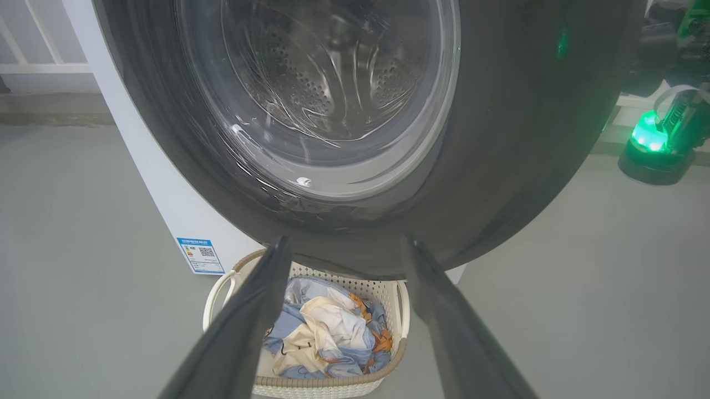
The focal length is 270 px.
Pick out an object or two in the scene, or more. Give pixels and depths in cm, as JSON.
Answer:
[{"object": "big white front-loading washing machine", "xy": [167, 193], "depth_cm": 43.5}]

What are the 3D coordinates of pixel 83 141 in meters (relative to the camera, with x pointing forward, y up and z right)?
(1.041, 0.215, -1.086)

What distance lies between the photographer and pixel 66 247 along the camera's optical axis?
2.044 ft

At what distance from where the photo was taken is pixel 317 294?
0.49 meters

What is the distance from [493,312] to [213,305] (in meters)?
0.52

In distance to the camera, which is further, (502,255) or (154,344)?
(502,255)

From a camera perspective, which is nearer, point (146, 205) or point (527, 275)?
point (527, 275)

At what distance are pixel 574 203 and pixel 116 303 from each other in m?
1.25

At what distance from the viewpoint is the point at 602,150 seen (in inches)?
45.52

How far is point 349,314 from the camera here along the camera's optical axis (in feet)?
1.40

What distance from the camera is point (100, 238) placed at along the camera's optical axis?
2.131 feet

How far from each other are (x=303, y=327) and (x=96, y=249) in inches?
22.44

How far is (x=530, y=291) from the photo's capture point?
1.952 feet

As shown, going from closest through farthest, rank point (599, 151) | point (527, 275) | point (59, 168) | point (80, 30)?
point (80, 30) → point (527, 275) → point (59, 168) → point (599, 151)

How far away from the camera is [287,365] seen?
42.5 cm

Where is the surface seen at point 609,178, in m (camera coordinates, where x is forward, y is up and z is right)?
(1.018, 0.064, 0.968)

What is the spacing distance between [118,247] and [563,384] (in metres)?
0.96

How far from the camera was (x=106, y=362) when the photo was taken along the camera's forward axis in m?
0.44
